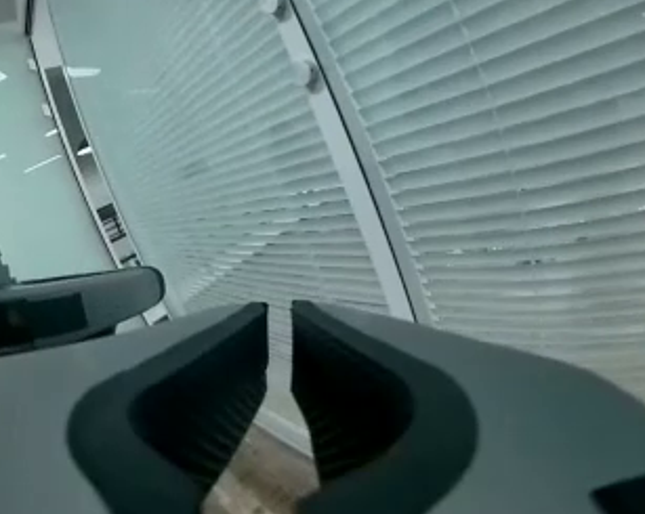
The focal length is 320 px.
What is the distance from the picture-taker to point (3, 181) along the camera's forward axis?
53.84 inches

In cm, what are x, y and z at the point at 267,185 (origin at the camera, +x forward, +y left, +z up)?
(52.5, 9.2, 11.9)

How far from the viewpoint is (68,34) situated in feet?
2.366

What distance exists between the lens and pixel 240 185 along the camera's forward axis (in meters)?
0.573

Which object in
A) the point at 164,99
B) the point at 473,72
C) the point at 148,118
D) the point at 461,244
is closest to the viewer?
the point at 473,72

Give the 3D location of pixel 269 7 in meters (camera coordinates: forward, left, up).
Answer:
(0.283, 0.053, 0.282)

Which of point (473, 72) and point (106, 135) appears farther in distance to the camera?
point (106, 135)

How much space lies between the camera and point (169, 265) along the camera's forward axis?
1.059m

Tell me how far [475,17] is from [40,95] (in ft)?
7.833

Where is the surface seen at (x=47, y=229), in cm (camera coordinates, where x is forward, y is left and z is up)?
(161.5, 174.4, 5.5)

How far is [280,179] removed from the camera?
1.638ft

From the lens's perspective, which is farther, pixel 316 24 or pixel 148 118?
pixel 148 118

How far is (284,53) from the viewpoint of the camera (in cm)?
35.4

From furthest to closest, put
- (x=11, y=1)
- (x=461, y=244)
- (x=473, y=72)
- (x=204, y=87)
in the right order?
(x=11, y=1) → (x=204, y=87) → (x=461, y=244) → (x=473, y=72)

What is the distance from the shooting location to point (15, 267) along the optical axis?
153.4cm

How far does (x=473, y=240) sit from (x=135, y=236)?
1.226 meters

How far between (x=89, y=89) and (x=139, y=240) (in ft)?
2.020

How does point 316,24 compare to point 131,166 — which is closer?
point 316,24

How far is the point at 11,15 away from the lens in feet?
3.525

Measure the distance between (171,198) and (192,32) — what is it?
1.545 feet

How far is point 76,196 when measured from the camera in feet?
5.527

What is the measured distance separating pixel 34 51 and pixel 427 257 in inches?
98.52

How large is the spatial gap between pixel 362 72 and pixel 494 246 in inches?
9.70
